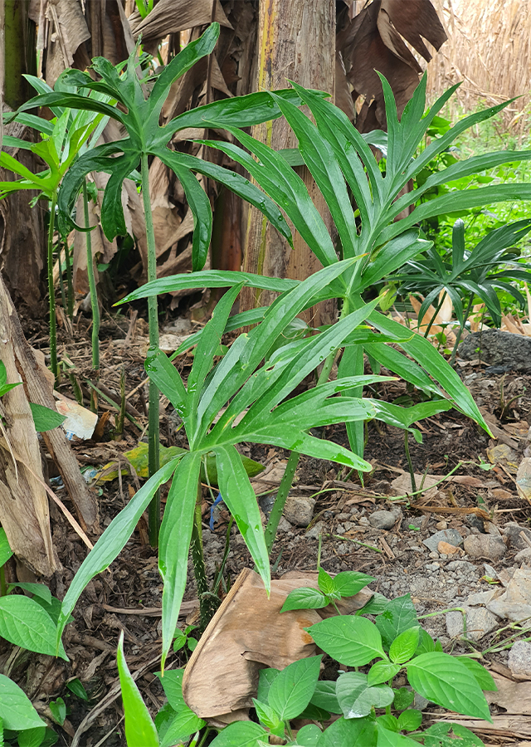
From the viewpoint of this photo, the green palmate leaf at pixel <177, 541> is 78 cm away.
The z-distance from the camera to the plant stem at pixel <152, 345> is 105 cm.
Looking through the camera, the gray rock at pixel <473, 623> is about 102 cm away.
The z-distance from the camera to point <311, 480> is 137 cm.
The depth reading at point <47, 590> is 97 cm.
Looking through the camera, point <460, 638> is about 100 cm away.
